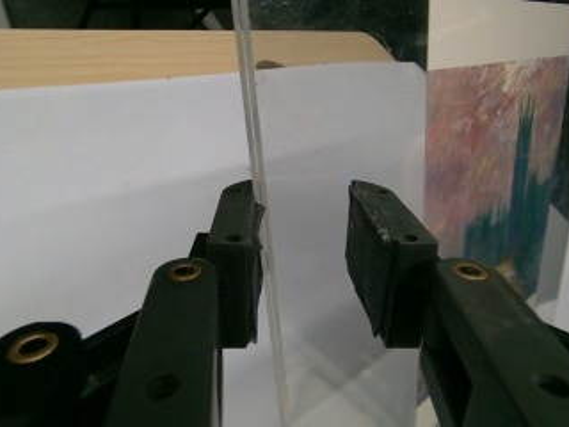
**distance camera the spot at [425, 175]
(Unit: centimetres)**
It's 14.6cm away.

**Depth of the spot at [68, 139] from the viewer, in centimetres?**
Maybe 28.7cm.

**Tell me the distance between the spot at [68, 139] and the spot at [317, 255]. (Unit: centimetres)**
25.1cm or so.

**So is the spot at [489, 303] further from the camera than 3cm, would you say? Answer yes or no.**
yes

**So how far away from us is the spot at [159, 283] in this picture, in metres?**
The depth is 0.069m.

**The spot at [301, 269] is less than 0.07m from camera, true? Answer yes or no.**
no

